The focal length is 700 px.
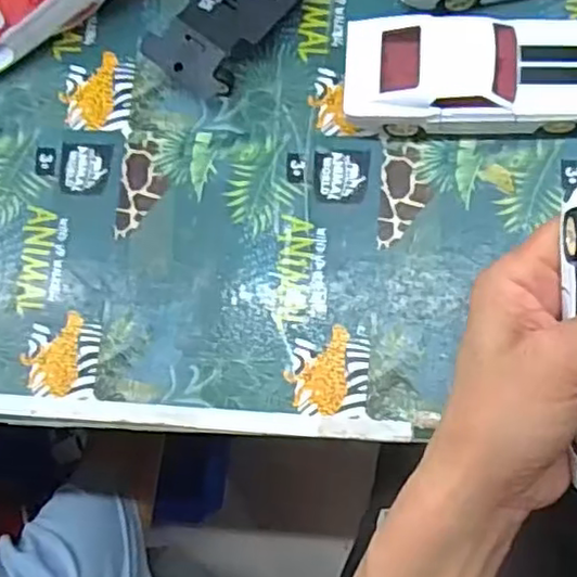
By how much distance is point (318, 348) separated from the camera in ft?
1.151

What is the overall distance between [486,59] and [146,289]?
0.206m

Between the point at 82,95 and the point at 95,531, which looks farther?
the point at 95,531

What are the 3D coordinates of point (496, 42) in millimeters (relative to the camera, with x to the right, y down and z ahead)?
(99, -116, 324)

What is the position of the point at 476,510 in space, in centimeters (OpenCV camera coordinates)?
(7.4, 8.7, 26.5)

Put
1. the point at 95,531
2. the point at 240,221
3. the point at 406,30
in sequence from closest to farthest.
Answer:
the point at 406,30
the point at 240,221
the point at 95,531

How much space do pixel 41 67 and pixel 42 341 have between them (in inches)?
6.01

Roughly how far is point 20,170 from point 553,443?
31.5cm

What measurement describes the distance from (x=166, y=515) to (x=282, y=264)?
74.1cm

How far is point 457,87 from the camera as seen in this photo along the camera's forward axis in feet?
1.058

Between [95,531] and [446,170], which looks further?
[95,531]

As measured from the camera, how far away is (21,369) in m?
0.388

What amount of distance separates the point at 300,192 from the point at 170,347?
104 mm

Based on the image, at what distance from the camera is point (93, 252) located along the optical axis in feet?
1.281

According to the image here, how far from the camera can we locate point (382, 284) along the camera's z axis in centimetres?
34.9

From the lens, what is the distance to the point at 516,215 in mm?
338

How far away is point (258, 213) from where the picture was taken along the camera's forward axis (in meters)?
0.372

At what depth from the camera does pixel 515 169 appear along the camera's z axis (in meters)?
0.342

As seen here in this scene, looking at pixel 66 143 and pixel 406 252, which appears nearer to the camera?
pixel 406 252

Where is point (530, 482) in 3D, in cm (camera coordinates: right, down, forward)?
(9.5, 7.6, 26.2)

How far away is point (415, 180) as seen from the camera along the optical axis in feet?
1.161

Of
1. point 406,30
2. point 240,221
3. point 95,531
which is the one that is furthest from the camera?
point 95,531

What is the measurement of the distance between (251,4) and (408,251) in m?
0.152
